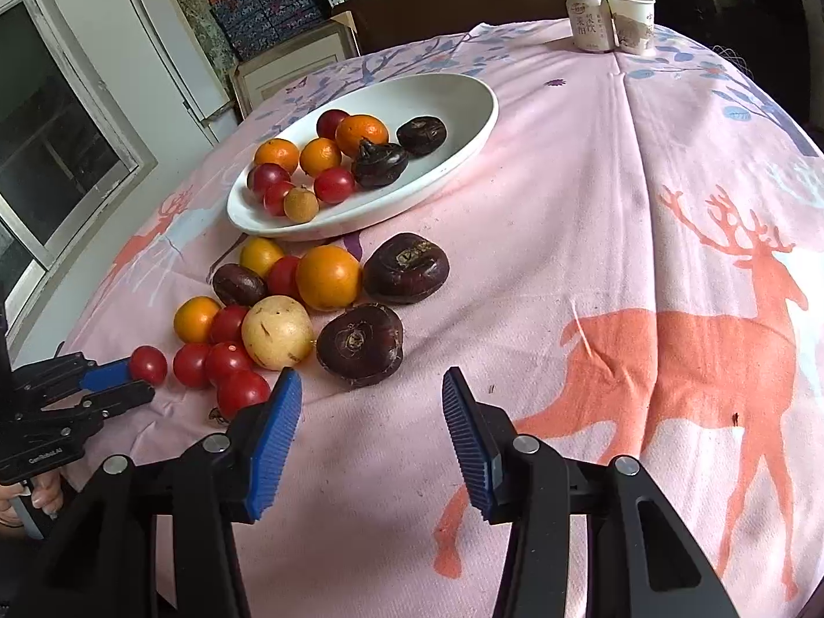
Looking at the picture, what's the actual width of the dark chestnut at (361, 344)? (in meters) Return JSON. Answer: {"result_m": 0.04}
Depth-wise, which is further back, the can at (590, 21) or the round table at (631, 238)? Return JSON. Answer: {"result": "can"}
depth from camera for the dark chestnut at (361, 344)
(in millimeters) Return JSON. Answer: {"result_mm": 163}
